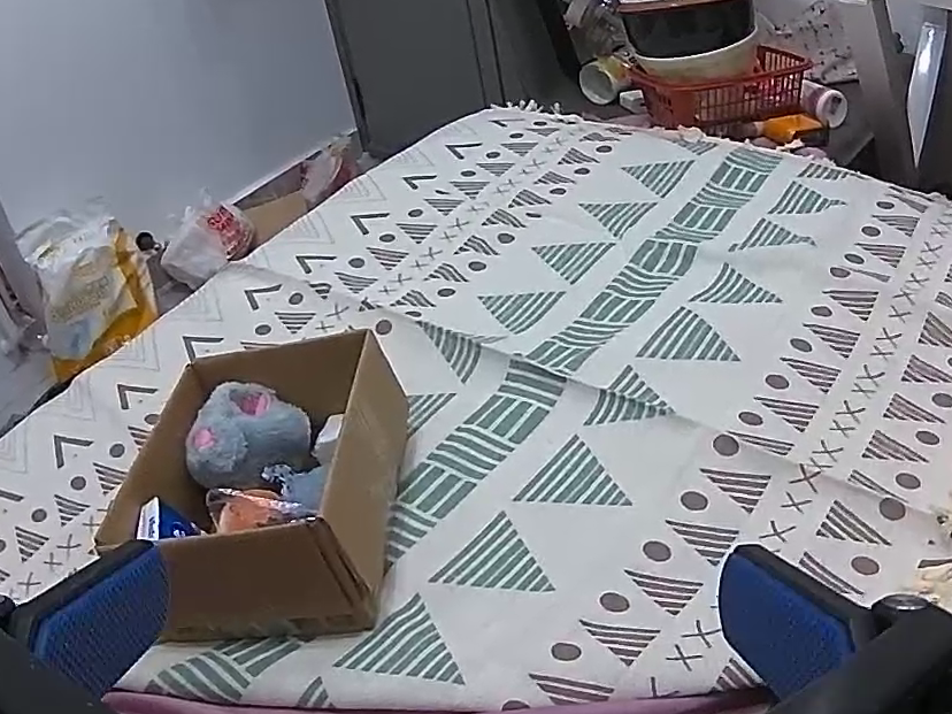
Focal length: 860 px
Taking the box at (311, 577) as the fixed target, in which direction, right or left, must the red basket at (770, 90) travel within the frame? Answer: left
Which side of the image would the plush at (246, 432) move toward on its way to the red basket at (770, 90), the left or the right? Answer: right
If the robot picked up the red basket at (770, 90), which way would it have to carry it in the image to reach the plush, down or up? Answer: down
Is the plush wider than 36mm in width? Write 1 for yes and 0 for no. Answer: 1
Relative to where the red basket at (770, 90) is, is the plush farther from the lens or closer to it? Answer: closer
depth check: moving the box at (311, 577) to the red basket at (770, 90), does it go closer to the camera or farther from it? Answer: farther
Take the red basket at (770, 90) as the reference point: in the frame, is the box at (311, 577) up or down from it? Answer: down
